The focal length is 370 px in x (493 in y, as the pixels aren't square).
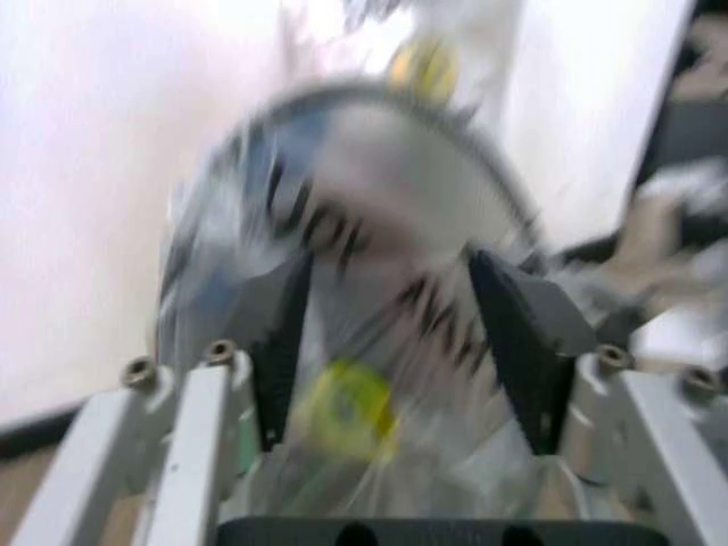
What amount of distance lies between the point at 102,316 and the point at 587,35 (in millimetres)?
782

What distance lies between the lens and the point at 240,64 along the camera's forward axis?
430 mm

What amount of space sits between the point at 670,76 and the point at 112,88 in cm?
85.9

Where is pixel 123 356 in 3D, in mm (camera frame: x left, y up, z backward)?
(361, -90, -554)

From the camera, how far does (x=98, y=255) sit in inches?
18.93

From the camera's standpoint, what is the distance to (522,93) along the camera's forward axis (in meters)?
0.573

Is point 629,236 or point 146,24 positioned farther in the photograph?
point 629,236

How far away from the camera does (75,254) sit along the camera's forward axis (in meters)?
0.472

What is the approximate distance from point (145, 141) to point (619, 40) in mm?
700

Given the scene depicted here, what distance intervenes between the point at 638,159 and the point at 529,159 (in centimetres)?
25.6

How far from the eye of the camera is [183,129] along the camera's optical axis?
0.443 meters

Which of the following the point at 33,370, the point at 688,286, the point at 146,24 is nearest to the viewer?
the point at 146,24

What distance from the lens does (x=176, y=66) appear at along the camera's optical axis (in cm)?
41.3

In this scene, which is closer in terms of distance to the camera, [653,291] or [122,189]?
[122,189]

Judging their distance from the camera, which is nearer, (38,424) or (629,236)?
(38,424)

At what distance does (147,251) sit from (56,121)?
147 millimetres

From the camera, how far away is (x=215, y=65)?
42.3 centimetres

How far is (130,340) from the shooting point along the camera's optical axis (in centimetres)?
54.7

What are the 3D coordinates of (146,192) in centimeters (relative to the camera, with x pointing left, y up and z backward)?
(27.3, 8.0, -46.3)

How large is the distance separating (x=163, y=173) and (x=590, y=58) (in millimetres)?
643

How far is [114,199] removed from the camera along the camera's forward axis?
45.6cm

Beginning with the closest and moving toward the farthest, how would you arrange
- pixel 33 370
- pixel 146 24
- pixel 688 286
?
pixel 146 24, pixel 33 370, pixel 688 286

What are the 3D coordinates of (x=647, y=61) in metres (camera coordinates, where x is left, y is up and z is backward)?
(-0.476, 0.270, -0.614)
